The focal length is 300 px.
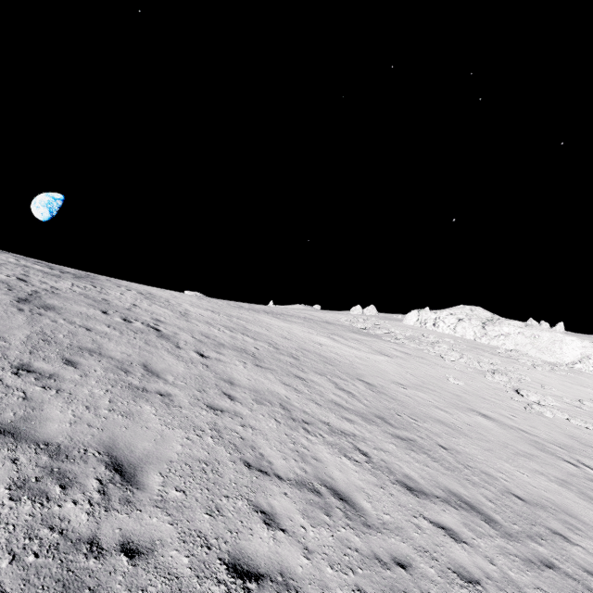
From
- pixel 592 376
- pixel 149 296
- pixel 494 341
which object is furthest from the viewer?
pixel 494 341

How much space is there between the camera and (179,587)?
10.6 ft

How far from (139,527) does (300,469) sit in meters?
3.48

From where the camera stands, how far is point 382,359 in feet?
72.1

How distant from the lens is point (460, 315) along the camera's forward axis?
131 feet

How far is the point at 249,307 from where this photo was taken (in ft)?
119

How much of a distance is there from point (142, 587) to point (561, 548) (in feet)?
30.8

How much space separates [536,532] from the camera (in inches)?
293

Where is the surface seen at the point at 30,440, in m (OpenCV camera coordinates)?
(-3.99, 2.16, 4.44)

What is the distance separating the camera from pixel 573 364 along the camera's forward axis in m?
30.5

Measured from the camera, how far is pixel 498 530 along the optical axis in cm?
693

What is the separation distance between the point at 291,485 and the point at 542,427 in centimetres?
1775

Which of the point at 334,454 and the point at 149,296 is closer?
the point at 334,454

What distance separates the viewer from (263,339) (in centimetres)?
1834

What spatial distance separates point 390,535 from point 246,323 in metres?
17.8

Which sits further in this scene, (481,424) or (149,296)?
(149,296)

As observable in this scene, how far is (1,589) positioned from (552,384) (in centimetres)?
3350

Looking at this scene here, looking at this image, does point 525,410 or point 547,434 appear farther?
point 525,410

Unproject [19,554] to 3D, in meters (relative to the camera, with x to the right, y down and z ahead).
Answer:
(-2.78, 2.60, 2.98)

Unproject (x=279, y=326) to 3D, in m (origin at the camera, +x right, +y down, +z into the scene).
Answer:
(-1.45, 2.54, 25.05)

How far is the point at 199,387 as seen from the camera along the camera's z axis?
854cm

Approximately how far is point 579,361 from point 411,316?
17933mm

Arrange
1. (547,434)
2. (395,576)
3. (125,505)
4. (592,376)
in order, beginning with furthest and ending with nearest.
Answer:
(592,376)
(547,434)
(395,576)
(125,505)
